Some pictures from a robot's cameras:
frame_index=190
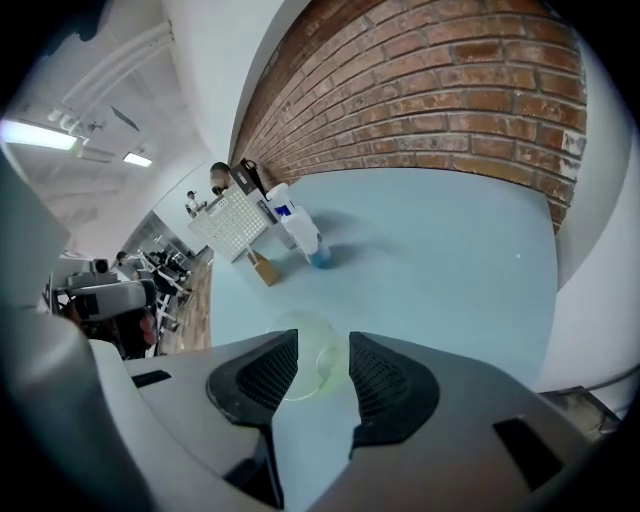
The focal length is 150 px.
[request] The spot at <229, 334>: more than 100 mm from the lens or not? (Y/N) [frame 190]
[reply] Y
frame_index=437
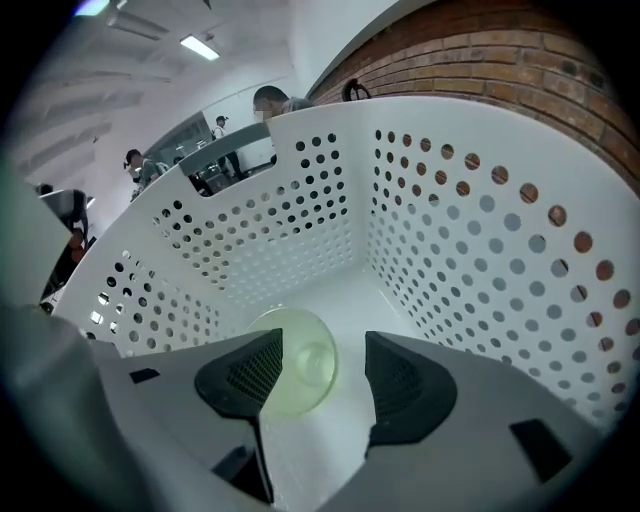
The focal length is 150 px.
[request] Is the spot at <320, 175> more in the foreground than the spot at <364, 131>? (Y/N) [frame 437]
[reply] N
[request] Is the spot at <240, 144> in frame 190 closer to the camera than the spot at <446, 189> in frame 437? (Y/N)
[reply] N
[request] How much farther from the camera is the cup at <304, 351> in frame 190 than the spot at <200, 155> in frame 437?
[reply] 117 mm
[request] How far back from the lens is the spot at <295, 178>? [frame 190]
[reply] 1194 mm
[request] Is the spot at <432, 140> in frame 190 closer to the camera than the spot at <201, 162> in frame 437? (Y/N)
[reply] N
